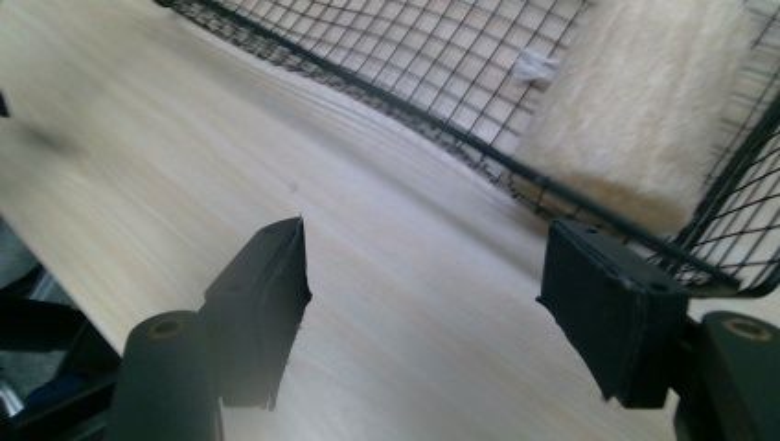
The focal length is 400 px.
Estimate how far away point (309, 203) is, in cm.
23.1
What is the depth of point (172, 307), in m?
0.25
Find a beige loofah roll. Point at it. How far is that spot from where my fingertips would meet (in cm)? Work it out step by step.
Where the fingertips would meet: at (420, 250), depth ~ 11.2 cm
Beige loofah roll: at (620, 133), depth ~ 12.6 cm
Ahead = object depth - fingertip depth = 12.6 - 11.2 = 1.4 cm
Right of the fingertips ~ 6.5 cm
Down from the fingertips ~ -3.6 cm
Straight-line distance = sqrt(ahead**2 + right**2 + down**2) = sqrt(1.4**2 + 6.5**2 + (-3.6)**2) = 7.6 cm
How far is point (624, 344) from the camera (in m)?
0.07
